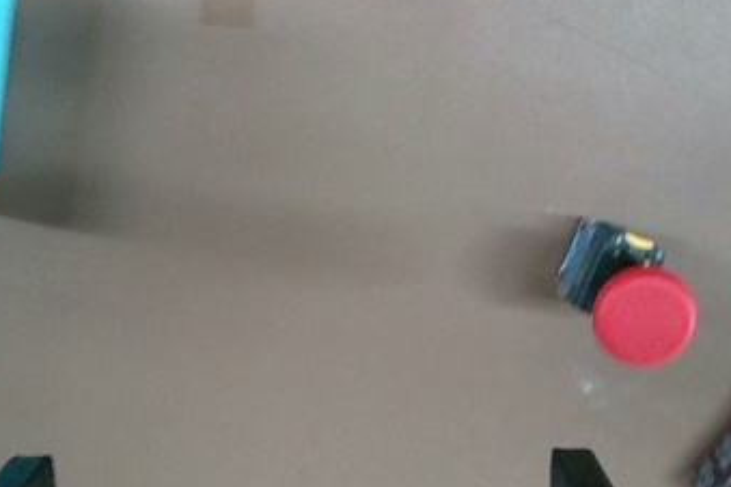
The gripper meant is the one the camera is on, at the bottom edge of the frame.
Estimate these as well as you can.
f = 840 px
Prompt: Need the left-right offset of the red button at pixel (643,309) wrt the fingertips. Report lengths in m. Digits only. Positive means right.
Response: +0.115

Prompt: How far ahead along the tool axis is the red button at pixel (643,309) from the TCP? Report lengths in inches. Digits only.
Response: 5.7

